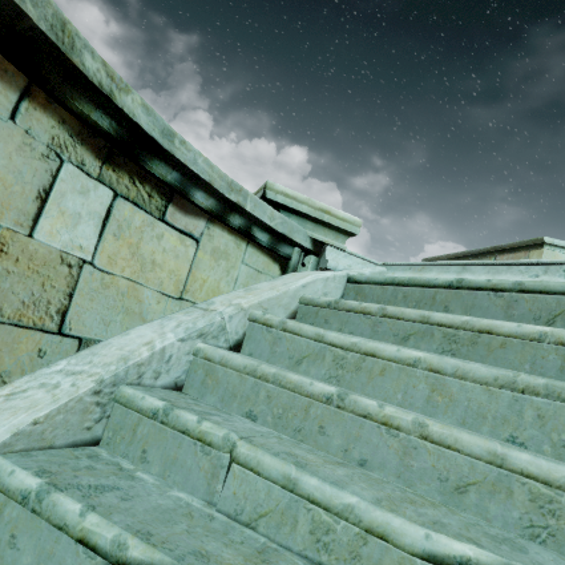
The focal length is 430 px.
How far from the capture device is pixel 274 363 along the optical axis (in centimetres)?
252

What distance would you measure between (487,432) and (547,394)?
277 mm

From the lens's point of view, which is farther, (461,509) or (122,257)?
(122,257)

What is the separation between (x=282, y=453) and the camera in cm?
162

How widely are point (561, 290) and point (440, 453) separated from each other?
4.06ft

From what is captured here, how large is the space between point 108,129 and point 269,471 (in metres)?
1.74

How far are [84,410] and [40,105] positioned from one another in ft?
4.36

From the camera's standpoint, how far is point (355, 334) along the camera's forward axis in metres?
2.70

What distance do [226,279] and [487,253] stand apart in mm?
4739

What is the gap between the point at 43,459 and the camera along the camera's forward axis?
157 centimetres

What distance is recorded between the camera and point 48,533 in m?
1.34

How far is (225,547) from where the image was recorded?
135 centimetres

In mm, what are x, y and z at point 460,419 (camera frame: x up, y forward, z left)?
(-578, 1879, -756)

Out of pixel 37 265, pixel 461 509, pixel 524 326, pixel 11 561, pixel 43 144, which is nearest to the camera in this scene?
pixel 11 561

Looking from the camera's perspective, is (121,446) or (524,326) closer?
(121,446)

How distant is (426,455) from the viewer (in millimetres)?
1651

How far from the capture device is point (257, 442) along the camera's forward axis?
1.69 metres

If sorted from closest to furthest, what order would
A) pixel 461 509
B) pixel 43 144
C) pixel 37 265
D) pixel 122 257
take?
pixel 461 509
pixel 43 144
pixel 37 265
pixel 122 257

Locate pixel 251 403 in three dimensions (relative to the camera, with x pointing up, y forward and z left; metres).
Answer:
(-0.58, 2.10, 0.15)

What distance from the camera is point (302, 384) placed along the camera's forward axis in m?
1.97

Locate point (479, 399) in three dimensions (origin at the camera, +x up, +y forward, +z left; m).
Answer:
(-0.49, 1.87, -0.83)

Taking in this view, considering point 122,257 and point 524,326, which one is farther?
point 122,257

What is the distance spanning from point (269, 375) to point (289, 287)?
3.31ft
